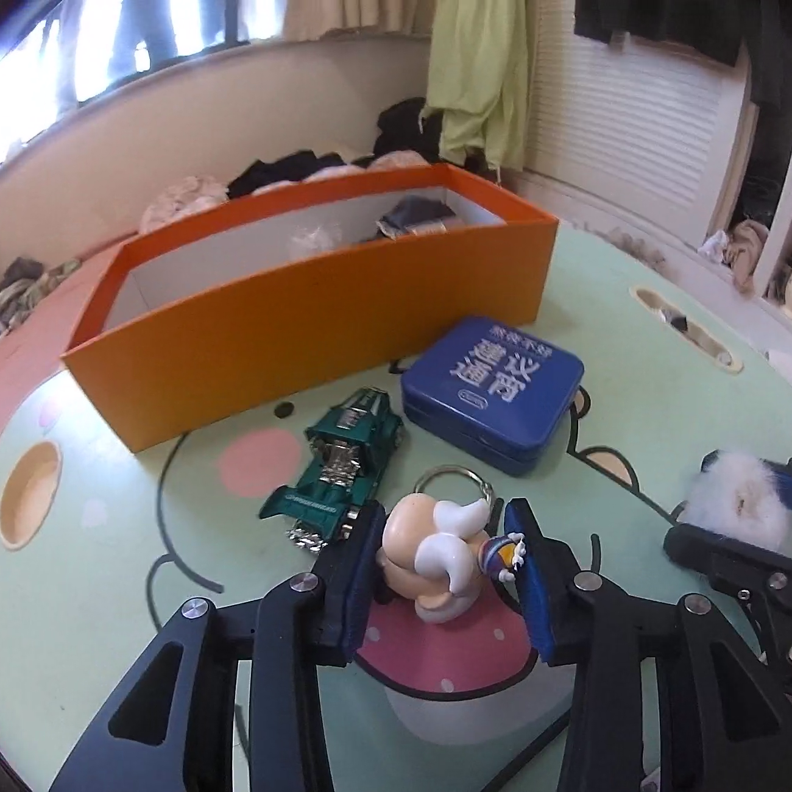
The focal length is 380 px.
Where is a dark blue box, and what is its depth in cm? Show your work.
Location: (490, 388)
Endpoints: (425, 352), (557, 423)
Apparent span = √((557 - 425)² + (423 - 352)²) = 150 px
Actual span ≈ 6.1 cm
Depth = focal length · actual span / apparent span = 380 · 6.1 / 150 = 15.5 cm
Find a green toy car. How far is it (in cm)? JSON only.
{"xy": [354, 441], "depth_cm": 12.2}
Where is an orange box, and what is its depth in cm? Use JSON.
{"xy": [212, 317], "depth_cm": 11.7}
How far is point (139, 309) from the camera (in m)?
0.177
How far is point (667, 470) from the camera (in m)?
0.147
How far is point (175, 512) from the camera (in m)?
0.122
